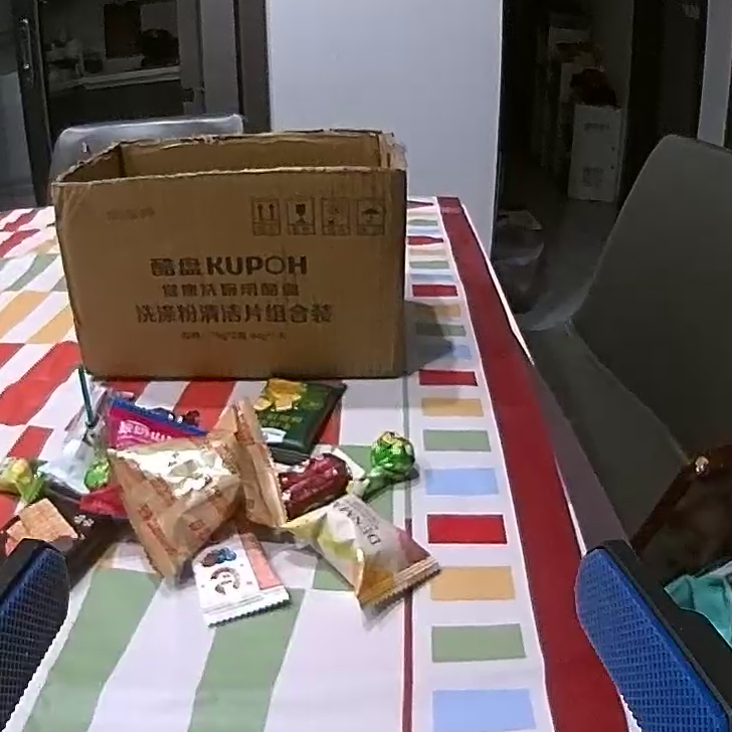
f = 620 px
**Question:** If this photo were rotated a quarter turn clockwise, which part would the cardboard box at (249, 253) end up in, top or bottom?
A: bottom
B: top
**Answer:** B

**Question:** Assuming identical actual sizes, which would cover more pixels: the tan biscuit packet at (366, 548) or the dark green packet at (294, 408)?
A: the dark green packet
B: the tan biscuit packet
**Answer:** B

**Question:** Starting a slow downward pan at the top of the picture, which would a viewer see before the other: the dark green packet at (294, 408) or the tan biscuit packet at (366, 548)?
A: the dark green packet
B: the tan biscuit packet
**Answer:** A

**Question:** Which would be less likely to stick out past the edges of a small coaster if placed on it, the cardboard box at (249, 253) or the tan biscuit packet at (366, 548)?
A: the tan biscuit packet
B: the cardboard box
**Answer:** A

